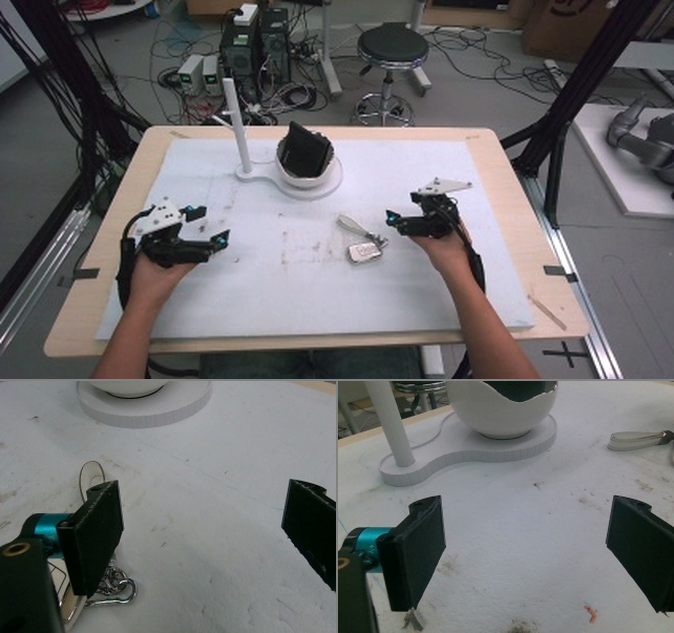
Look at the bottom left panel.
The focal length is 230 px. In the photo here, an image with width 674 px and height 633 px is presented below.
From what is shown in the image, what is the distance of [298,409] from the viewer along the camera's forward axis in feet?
0.83

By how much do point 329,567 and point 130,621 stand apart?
0.11m

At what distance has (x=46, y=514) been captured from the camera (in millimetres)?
88

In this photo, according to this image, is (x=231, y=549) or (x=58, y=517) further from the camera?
(x=231, y=549)

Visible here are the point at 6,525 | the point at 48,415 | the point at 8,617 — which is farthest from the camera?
the point at 48,415

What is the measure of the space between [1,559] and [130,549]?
105 mm

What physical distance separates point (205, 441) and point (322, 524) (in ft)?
0.56

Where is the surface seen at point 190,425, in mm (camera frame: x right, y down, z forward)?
(25, -89, 247)

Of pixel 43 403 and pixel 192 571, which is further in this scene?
pixel 43 403

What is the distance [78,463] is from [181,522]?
0.378 ft

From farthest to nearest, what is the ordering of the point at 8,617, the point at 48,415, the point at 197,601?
the point at 48,415 → the point at 197,601 → the point at 8,617

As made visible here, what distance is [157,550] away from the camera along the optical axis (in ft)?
0.54

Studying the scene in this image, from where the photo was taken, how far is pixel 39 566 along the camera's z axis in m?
0.06

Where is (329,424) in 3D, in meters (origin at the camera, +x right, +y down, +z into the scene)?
(0.177, -0.090, 0.236)

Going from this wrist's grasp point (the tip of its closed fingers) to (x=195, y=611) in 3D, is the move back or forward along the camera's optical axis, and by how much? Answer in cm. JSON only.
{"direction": "forward", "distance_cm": 2.8}

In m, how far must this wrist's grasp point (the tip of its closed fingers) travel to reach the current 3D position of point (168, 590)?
0.06

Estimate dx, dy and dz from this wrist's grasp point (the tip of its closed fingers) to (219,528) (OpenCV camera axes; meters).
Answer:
(0.023, 0.010, 0.060)

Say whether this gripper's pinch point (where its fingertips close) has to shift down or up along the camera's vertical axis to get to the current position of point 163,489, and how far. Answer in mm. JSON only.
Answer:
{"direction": "up", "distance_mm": 21}

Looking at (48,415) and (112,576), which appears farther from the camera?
(48,415)

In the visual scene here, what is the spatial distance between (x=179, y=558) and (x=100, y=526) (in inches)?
3.33

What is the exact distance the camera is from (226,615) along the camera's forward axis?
0.14m

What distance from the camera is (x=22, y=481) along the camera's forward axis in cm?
21.0

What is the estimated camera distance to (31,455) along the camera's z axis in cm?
23.1

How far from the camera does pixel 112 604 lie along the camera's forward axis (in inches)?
5.68

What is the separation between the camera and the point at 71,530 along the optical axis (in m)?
0.07

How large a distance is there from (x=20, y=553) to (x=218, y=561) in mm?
120

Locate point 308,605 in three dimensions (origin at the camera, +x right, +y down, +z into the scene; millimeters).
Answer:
(88, 61, 135)
